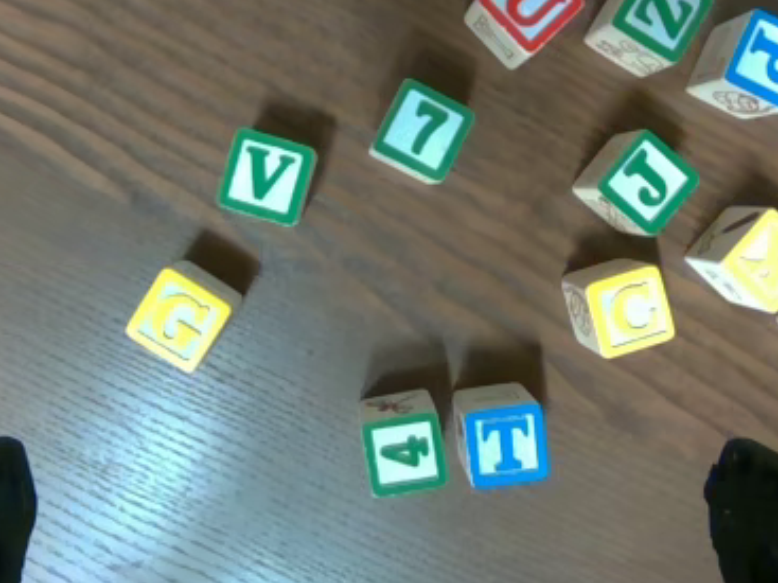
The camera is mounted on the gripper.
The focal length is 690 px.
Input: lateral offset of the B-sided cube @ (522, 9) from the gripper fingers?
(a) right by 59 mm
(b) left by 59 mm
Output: (a)
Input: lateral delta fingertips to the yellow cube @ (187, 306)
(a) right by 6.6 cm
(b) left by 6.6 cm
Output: (b)
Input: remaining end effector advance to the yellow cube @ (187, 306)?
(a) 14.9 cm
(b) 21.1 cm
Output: (a)
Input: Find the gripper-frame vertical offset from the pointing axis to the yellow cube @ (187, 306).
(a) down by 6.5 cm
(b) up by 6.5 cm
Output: (a)
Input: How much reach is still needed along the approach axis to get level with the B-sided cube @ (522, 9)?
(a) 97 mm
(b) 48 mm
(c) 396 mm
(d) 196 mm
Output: (d)
